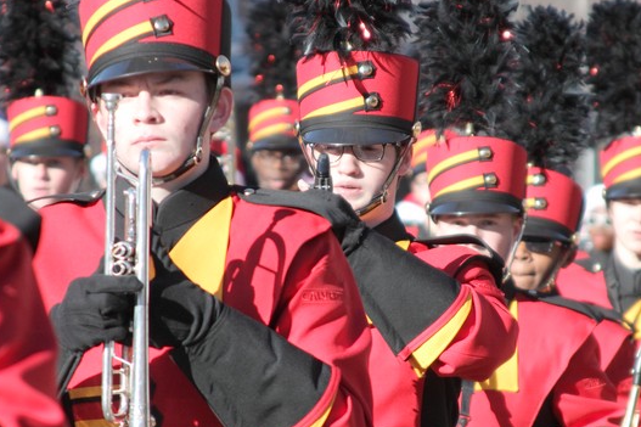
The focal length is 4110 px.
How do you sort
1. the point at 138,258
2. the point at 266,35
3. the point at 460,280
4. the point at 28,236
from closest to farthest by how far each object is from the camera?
1. the point at 28,236
2. the point at 138,258
3. the point at 460,280
4. the point at 266,35

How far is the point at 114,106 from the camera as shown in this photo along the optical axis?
7939 millimetres

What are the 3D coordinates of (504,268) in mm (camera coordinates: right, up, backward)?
(505, -151, -11288)

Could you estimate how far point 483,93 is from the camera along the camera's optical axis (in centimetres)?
1302

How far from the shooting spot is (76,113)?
16175mm

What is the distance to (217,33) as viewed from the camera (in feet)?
27.6

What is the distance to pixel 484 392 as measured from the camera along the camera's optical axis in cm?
1239

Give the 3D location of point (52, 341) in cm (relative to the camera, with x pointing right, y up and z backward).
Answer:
(-39, -18, -590)

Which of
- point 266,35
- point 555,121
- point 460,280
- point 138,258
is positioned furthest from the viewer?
point 266,35

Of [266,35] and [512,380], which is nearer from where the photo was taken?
[512,380]

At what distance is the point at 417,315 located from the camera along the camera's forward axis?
994 centimetres

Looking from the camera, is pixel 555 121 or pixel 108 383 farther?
pixel 555 121

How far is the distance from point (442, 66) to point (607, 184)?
352 cm

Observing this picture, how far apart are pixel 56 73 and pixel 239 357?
730cm

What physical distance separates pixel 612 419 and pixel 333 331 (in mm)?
4582

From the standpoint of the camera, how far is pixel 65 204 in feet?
27.7

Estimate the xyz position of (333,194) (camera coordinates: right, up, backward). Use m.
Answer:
(0.03, 0.04, -9.00)

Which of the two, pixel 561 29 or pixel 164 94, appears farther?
pixel 561 29

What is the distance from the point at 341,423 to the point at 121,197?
710 millimetres

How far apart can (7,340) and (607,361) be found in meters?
7.56

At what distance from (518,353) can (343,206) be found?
10.7ft

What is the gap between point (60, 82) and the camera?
14.9 m

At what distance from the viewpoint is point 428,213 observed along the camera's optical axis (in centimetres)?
1255
